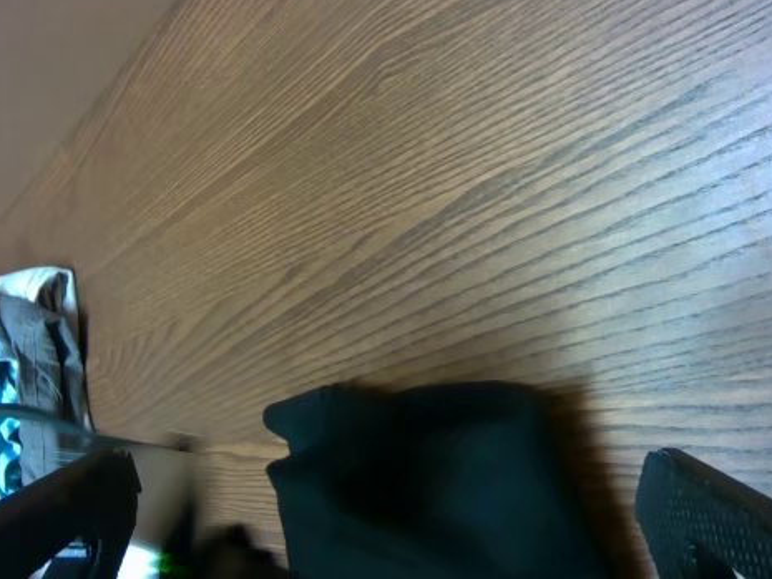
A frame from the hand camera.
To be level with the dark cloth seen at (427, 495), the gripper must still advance 13.4cm.
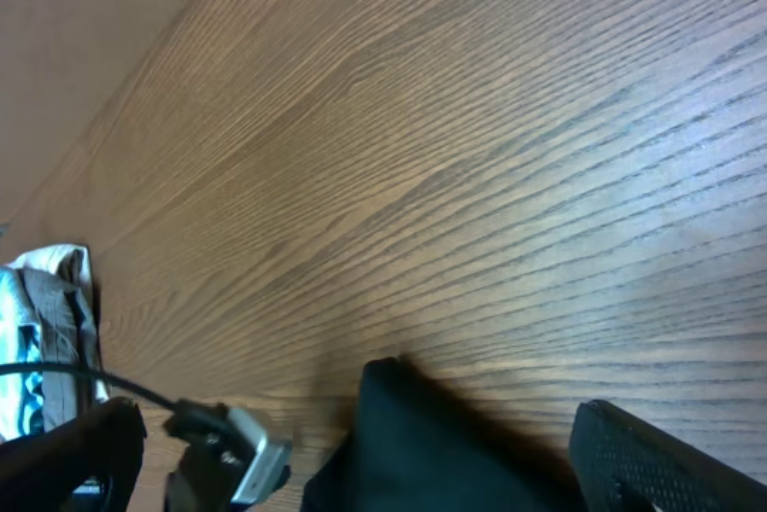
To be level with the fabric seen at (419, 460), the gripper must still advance 12.9cm.
